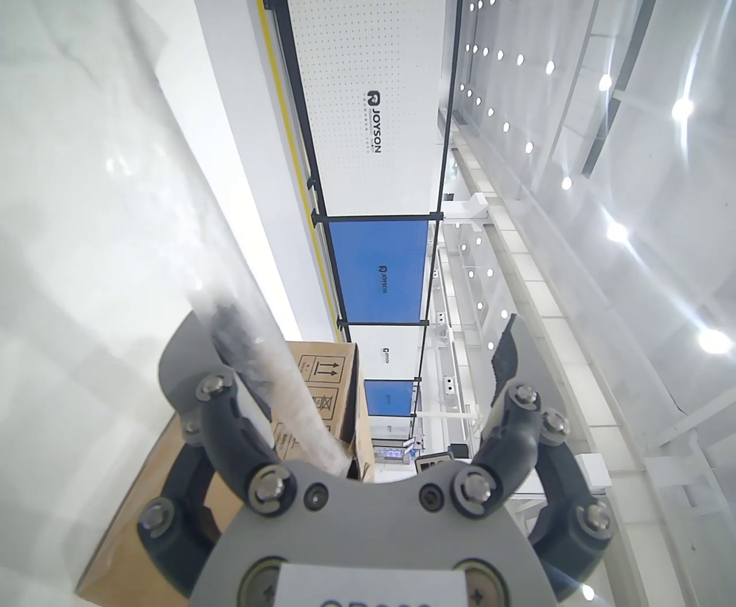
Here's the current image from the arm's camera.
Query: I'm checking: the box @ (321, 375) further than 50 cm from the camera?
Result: no
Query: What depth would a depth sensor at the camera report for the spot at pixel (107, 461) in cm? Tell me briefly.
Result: Around 19 cm.
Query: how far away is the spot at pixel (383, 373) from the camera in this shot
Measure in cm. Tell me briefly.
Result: It's 446 cm away.
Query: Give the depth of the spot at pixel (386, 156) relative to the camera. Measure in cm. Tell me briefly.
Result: 214 cm or so.
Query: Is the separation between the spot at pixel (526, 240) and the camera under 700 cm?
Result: no
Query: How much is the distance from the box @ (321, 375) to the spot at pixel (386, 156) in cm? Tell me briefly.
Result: I'd say 223 cm.
